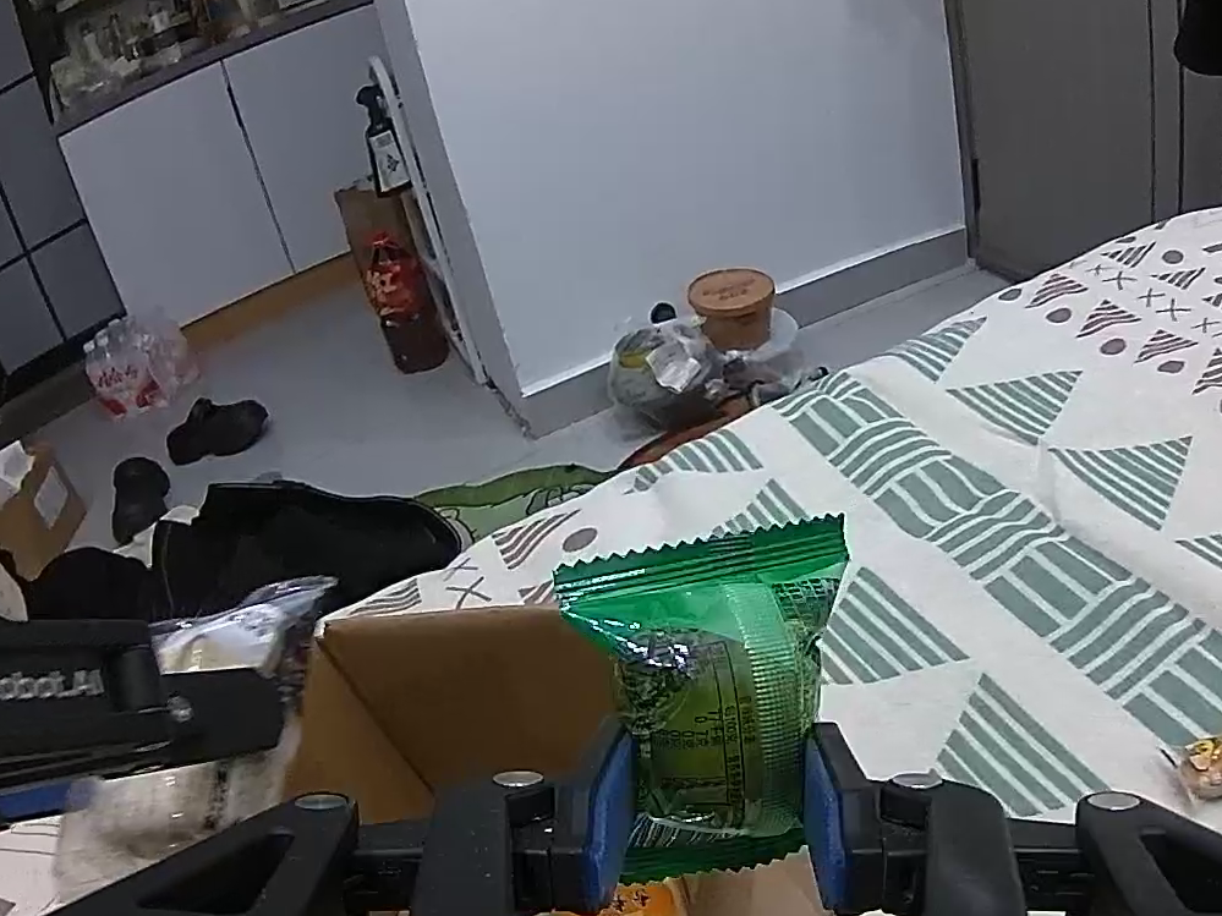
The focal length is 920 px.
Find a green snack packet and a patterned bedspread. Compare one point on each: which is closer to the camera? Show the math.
Green snack packet: at (706, 626), depth ~ 12.7 cm
Patterned bedspread: at (1134, 510), depth ~ 37.1 cm
Depths: 12.7 < 37.1
Closer: green snack packet
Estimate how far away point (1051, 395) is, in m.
0.450
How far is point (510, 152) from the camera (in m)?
1.189
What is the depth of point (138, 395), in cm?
183.6
